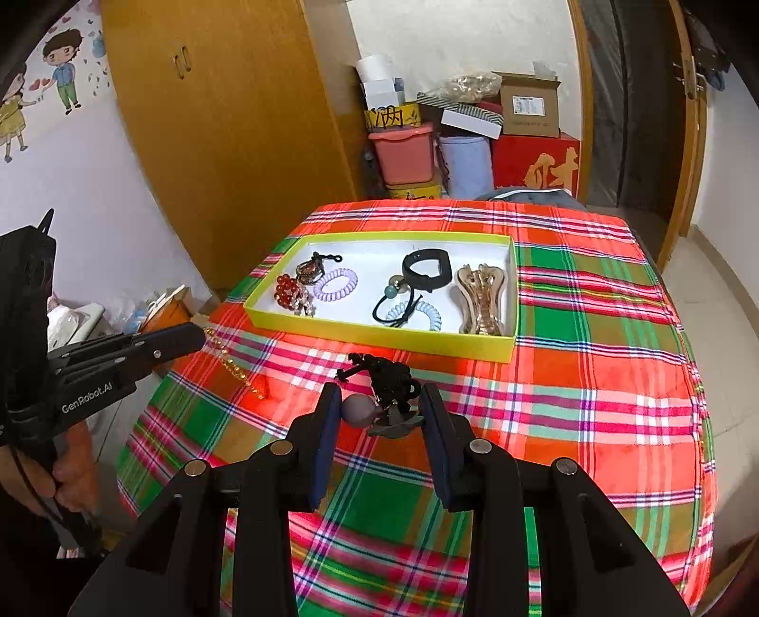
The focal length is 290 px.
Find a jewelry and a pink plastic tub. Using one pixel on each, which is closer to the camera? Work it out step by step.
Jewelry: at (330, 296), depth ≈ 33.1 cm
Pink plastic tub: at (404, 151), depth ≈ 88.5 cm
Depths: 33.1 < 88.5
Closer: jewelry
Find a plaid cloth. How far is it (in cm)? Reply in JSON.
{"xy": [599, 384], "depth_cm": 18.7}
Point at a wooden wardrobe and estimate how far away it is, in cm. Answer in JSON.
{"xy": [241, 97], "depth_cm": 58.4}
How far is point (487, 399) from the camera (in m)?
0.209
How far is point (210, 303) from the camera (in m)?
1.226
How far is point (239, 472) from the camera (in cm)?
7.1
